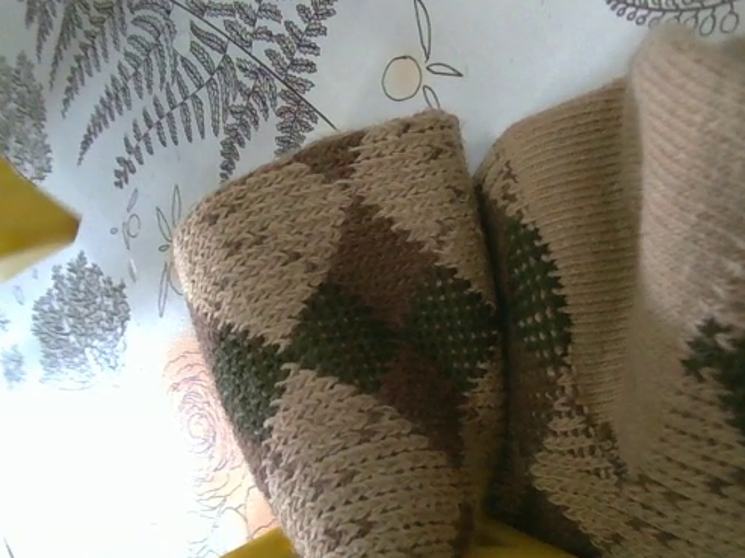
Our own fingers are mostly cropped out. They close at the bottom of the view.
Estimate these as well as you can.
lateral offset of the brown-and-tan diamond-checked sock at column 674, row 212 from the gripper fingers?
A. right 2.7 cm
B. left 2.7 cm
A
